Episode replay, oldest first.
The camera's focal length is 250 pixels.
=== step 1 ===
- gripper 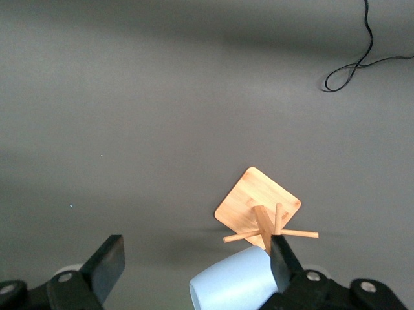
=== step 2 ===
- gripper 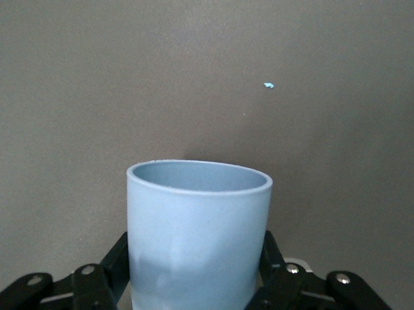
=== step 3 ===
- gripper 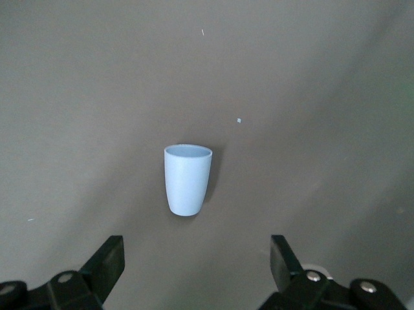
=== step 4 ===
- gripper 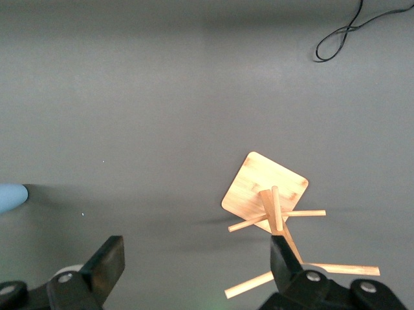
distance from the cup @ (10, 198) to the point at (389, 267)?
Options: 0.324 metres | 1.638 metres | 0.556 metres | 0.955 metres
0.955 metres
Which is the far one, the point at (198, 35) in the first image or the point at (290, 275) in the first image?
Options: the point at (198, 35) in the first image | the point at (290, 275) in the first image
the point at (198, 35) in the first image
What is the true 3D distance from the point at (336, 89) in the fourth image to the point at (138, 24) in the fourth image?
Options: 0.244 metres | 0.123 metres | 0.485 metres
0.485 metres
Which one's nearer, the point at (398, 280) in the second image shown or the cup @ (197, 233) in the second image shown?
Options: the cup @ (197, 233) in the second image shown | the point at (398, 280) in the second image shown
the cup @ (197, 233) in the second image shown
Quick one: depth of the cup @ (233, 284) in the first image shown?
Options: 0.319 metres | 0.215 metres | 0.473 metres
0.319 metres
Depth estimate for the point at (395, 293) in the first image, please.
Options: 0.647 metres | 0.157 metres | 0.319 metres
0.647 metres
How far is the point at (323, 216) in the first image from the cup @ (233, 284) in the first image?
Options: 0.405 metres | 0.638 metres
0.405 metres
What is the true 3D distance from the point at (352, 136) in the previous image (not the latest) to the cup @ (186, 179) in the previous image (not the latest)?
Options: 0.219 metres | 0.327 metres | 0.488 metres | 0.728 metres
0.327 metres
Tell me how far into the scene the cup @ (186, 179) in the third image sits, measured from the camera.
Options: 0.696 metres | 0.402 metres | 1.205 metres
0.402 metres
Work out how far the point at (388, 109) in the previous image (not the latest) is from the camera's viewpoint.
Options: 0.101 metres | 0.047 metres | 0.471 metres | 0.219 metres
0.471 metres
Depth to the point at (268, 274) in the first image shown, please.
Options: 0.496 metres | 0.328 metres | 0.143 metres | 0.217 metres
0.328 metres
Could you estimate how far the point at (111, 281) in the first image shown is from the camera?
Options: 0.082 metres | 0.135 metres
0.135 metres
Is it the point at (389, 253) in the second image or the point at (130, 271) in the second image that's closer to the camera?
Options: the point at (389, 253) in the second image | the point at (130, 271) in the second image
the point at (130, 271) in the second image
